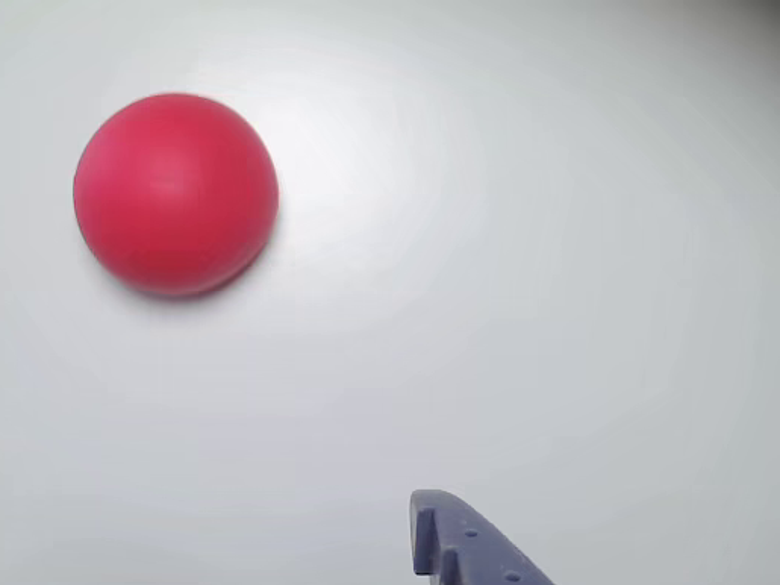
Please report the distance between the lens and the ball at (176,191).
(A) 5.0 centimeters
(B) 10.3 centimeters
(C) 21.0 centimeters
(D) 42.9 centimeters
C
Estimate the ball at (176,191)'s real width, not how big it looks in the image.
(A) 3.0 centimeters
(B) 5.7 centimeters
B
